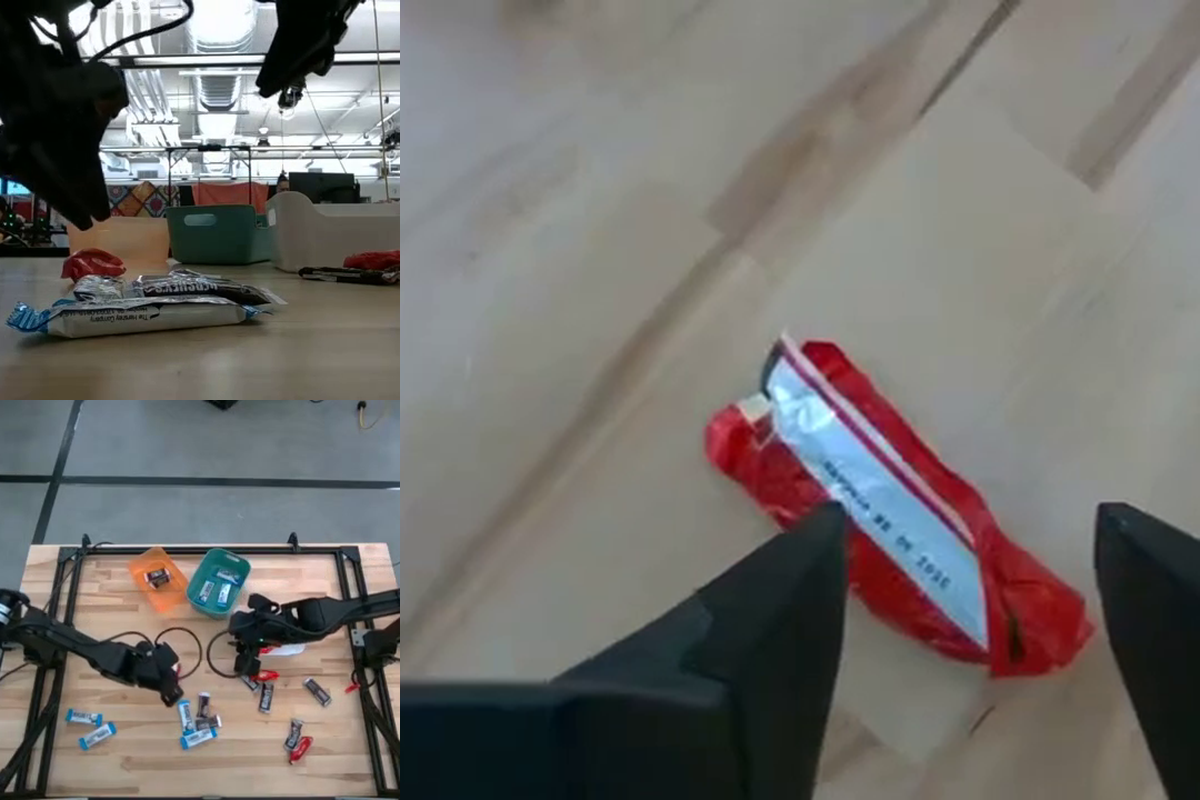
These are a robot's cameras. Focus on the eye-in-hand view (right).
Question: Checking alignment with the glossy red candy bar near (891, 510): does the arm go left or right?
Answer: left

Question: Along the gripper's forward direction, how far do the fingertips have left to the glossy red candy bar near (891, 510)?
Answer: 0.9 inches

